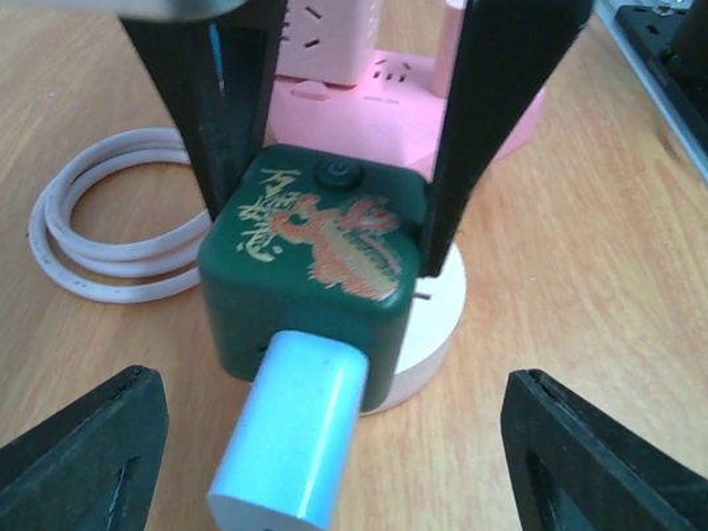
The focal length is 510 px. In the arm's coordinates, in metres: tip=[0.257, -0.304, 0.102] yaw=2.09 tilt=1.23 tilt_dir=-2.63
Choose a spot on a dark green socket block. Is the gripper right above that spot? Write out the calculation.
Dark green socket block: at (308, 249)
Spot straight below the gripper: (333, 442)
Gap right in the image ≈ -0.008 m
Gap up in the image ≈ 0.043 m
Image right, in the arm's axes = (cos(yaw), sin(yaw)) = (cos(2.09), sin(2.09)) = (-0.496, 0.868)
Image up, in the arm's axes = (-sin(yaw), cos(yaw)) = (-0.868, -0.496)
Move = gap right * image right + gap up * image up = -0.008 * (-0.496, 0.868) + 0.043 * (-0.868, -0.496) = (-0.033, -0.028) m
New position = tip + move = (0.257, -0.304) + (-0.033, -0.028) = (0.224, -0.332) m
Distance to move = sqrt((-0.033)^2 + (-0.028)^2) = 0.043 m
Lined up (within 0.02 m)? 0.043 >= 0.02, so no
